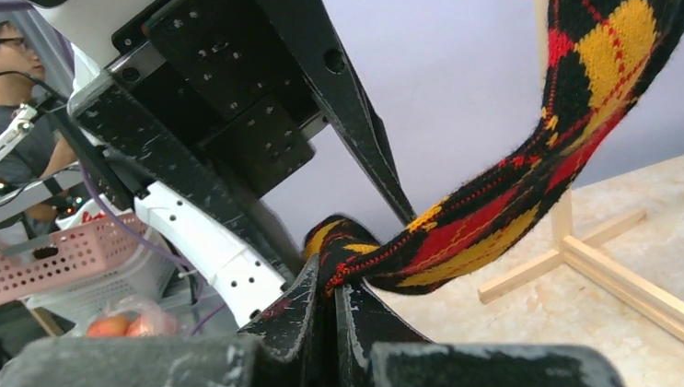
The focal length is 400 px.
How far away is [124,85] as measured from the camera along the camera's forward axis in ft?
0.456

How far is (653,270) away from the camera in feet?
1.614

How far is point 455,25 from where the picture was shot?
23.84 inches

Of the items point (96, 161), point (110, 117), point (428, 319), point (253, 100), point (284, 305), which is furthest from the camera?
point (428, 319)

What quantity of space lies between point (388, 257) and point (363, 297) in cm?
1.5

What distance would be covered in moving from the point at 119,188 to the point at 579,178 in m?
0.736

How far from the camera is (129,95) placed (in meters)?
0.140

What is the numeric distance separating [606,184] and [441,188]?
0.892ft

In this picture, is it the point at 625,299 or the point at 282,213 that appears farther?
the point at 282,213

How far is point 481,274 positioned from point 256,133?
49.5 centimetres

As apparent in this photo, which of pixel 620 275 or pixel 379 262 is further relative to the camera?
pixel 620 275

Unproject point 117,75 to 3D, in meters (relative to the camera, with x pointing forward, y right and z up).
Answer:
(0.137, -0.077, 0.041)

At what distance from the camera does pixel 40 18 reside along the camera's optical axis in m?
0.560

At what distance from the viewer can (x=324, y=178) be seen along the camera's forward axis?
0.720 metres

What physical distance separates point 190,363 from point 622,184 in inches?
30.72

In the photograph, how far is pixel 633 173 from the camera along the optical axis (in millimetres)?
664

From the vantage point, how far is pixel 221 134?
16.7 cm

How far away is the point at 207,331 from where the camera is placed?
656 millimetres

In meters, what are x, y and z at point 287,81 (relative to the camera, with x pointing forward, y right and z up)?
(0.167, -0.022, 0.046)

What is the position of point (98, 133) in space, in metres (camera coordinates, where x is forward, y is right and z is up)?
(0.141, -0.086, 0.021)

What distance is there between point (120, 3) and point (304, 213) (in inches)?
24.60

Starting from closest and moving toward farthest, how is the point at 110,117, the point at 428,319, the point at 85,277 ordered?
the point at 110,117 < the point at 428,319 < the point at 85,277

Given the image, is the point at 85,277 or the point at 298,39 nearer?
the point at 298,39
